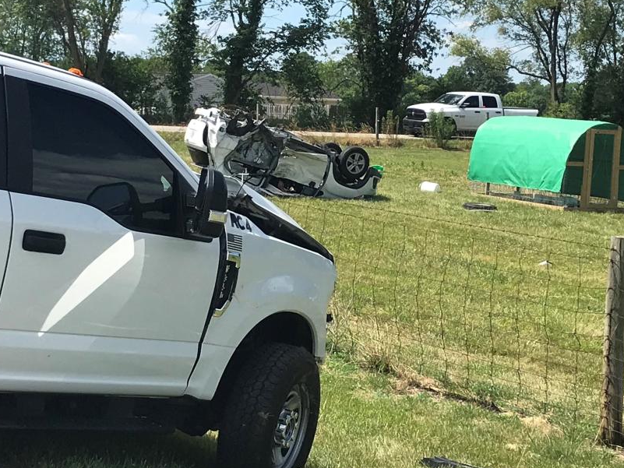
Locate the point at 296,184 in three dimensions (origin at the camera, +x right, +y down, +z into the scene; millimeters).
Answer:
(-326, -1026, 20170)

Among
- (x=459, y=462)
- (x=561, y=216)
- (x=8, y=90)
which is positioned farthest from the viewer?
(x=561, y=216)

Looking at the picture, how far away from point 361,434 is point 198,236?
113 inches

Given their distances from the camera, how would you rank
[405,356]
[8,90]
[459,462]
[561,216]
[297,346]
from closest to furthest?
[8,90], [297,346], [459,462], [405,356], [561,216]

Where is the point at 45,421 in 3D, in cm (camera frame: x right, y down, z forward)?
(-113, 80, 410)

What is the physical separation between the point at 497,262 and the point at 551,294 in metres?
1.76

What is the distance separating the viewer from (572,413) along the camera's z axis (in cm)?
775

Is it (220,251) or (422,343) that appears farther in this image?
(422,343)

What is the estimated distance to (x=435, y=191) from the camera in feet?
74.7

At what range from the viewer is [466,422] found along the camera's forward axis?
7410 millimetres

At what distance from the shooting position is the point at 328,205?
1834 centimetres

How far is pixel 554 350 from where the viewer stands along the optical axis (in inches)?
387

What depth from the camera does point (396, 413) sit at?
7.39 metres

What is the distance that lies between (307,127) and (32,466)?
45.3 meters

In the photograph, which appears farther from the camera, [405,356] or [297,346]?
[405,356]

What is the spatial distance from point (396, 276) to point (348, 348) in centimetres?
344

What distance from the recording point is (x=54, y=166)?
13.1ft

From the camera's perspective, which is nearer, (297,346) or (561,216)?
(297,346)

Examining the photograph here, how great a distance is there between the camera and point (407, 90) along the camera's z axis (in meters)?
70.9

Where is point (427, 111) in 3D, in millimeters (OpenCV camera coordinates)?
(5178, -5496, 43382)

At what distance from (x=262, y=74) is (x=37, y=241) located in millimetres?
49901

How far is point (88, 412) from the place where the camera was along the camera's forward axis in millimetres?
4359

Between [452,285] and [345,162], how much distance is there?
8452 millimetres
